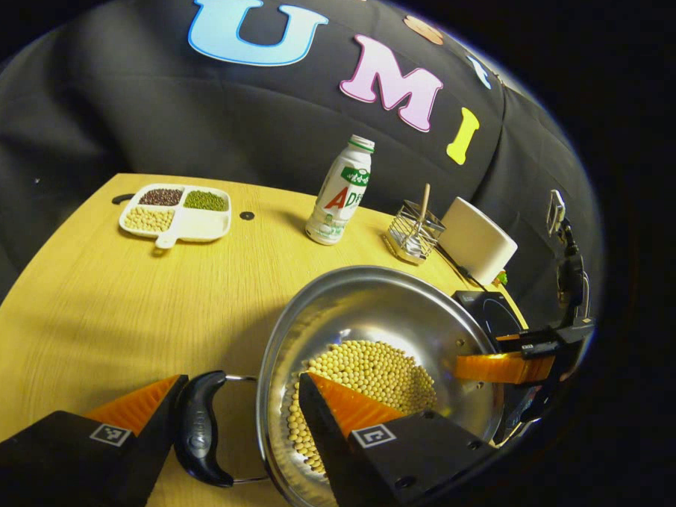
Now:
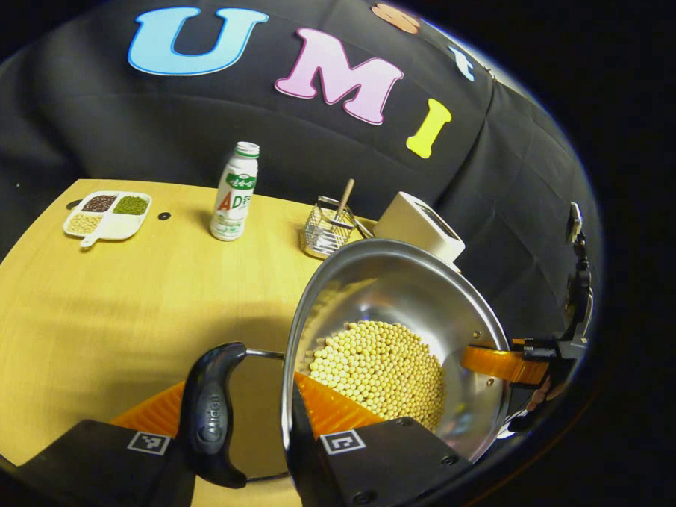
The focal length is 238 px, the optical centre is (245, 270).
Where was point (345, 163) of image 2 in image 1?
[400, 169]
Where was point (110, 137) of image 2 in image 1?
[161, 124]
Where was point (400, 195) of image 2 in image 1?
[459, 200]
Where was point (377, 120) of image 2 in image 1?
[426, 127]
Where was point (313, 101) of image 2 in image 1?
[373, 106]
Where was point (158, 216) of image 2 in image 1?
[240, 215]
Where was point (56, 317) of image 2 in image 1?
[136, 358]
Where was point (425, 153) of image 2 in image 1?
[461, 160]
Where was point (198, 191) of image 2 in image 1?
[267, 191]
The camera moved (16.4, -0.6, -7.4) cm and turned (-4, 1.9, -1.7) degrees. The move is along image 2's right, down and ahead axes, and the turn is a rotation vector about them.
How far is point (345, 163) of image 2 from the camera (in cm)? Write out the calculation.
Match in image 1: (400, 169)
Lens distortion: too large to triangulate
Depth ≈ 64.6 cm
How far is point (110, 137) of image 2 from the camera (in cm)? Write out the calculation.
Match in image 1: (161, 124)
Lens distortion: too large to triangulate
Depth ≈ 45.2 cm
